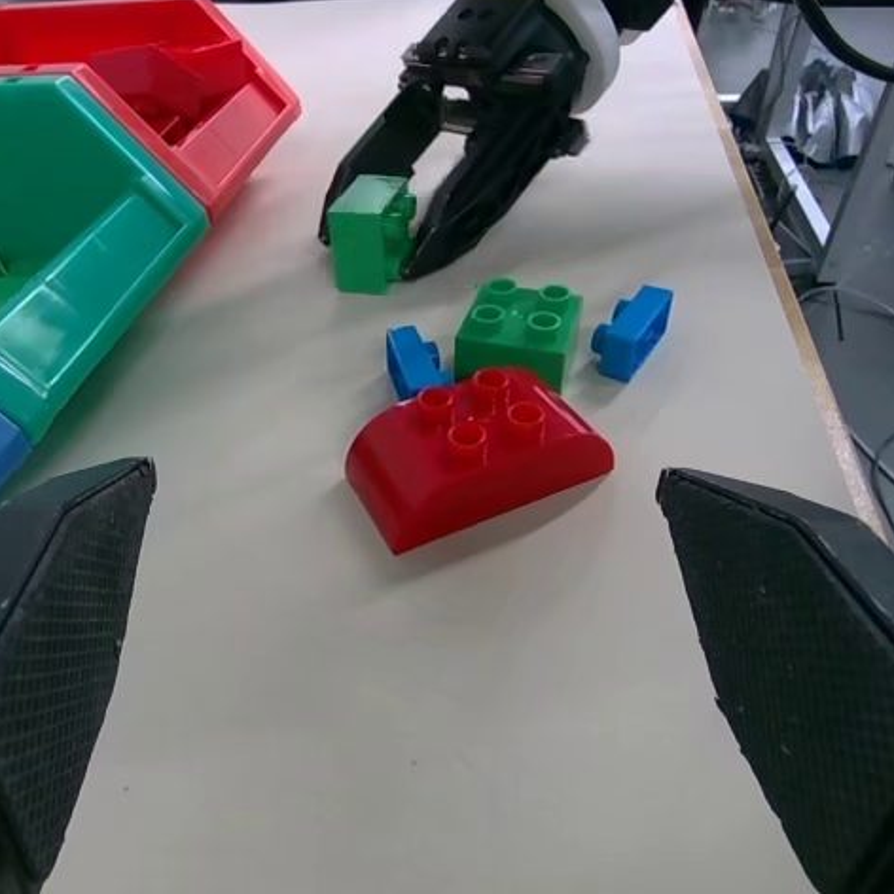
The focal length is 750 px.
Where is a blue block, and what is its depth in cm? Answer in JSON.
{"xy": [627, 339], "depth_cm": 22.9}
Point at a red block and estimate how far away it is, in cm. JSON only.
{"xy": [480, 447], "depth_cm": 18.4}
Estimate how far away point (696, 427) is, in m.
0.221
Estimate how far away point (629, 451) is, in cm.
21.6
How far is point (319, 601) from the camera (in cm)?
19.0
